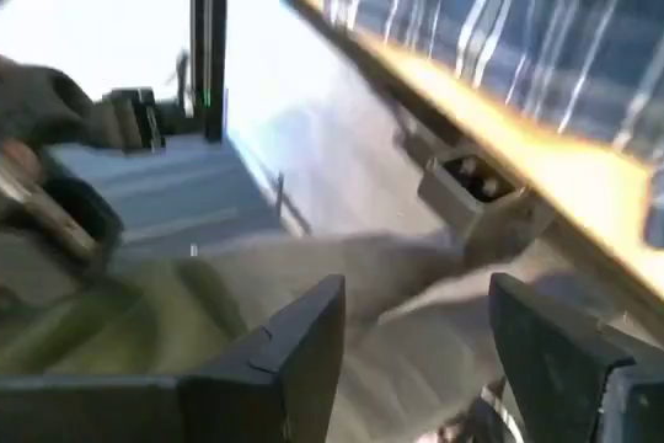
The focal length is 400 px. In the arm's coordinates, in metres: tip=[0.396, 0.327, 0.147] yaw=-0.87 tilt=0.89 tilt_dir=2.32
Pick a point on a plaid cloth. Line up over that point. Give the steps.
Plaid cloth: at (641, 73)
Going straight down, the gripper lands at: (634, 188)
Error right in the image ≈ -0.002 m
Error up in the image ≈ 0.053 m
Image right, in the arm's axes = (cos(yaw), sin(yaw)) = (cos(-0.87), sin(-0.87)) = (0.645, -0.764)
Image up, in the arm's axes = (-sin(yaw), cos(yaw)) = (0.764, 0.645)
Move = error right × image right + error up × image up = -0.002 × (0.645, -0.764) + 0.053 × (0.764, 0.645) = (0.039, 0.036) m
Goal = tip + move = (0.396, 0.327) + (0.039, 0.036) = (0.435, 0.363) m
Distance to move = √(0.039² + 0.036²) = 0.053 m
Already lined up (within 0.02 m)? 0.053 ≥ 0.02, so no
